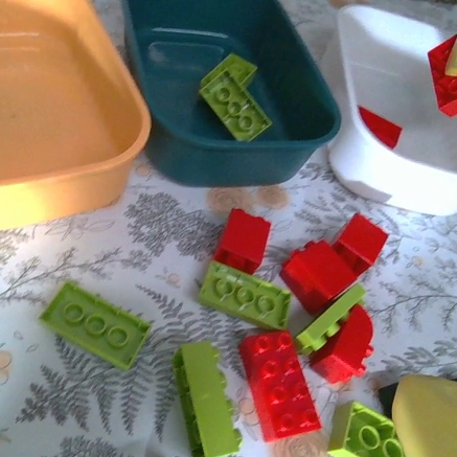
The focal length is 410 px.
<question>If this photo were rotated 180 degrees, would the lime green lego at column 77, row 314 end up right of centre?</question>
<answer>Yes</answer>
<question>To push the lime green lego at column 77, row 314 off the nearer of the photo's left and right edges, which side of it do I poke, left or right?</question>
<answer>Right</answer>
